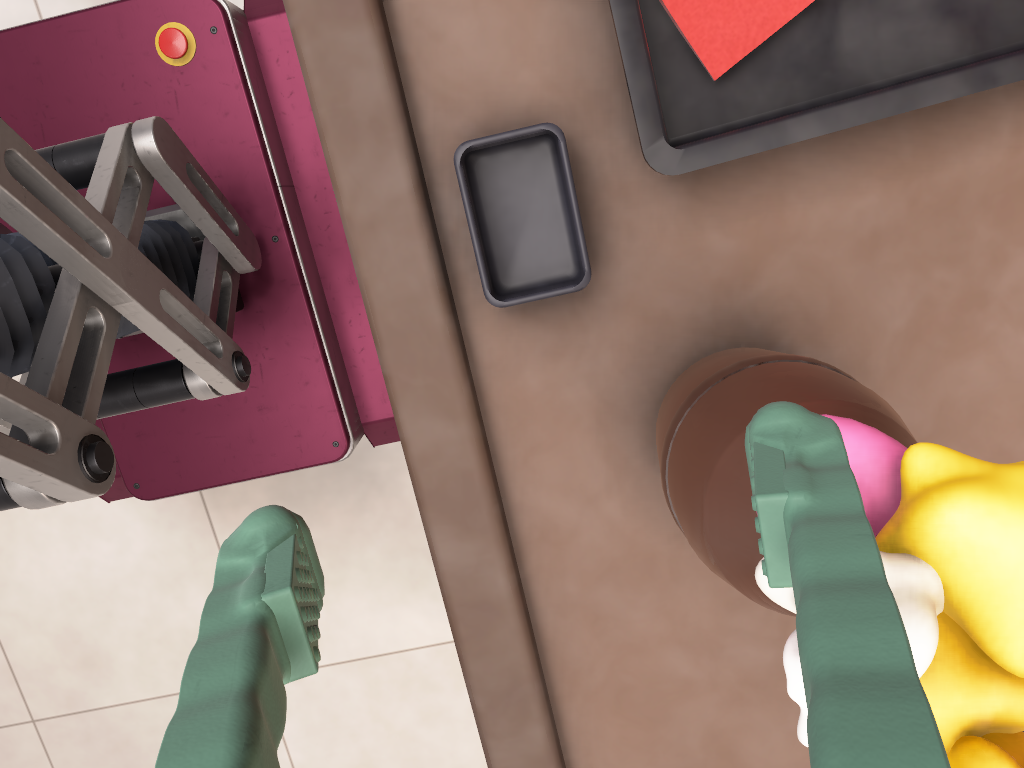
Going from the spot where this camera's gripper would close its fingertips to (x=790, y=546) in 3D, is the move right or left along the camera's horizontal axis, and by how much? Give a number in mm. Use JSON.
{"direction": "right", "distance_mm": 39}

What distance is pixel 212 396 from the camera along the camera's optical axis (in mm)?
779

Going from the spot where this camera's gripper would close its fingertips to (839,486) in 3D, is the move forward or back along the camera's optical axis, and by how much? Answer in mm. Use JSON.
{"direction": "back", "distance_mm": 43}

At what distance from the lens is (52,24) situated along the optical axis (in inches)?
34.79

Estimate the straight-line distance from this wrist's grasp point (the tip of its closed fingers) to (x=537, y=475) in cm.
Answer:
30.0

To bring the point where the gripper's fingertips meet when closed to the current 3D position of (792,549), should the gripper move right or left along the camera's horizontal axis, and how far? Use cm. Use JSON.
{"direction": "right", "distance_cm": 3.9}

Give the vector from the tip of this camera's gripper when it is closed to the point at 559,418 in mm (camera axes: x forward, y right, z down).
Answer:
(289, 25, -6)

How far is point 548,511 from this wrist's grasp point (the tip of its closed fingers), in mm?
308

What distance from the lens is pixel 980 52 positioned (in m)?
0.401

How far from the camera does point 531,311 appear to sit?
1.461 ft

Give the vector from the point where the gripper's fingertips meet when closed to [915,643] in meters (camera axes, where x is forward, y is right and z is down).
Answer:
(0.001, 0.088, 0.032)

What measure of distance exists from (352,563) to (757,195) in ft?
3.573

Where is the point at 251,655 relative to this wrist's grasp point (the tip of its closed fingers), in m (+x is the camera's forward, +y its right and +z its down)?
(-0.054, -0.044, 0.015)

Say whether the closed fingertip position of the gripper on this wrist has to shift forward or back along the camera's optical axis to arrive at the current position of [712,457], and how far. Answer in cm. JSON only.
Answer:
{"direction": "forward", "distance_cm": 15.0}

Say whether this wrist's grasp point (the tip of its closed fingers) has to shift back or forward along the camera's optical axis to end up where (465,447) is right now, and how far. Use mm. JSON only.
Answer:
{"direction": "forward", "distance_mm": 273}

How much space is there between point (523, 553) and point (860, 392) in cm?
23.6

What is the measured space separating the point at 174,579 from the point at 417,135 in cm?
118.4

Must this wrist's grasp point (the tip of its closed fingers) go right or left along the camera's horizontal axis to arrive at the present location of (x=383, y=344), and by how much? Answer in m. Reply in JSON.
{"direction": "left", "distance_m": 0.077}

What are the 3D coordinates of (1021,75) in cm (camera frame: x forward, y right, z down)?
(37.9, 25.4, -15.4)

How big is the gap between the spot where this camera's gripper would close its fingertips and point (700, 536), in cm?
18.1
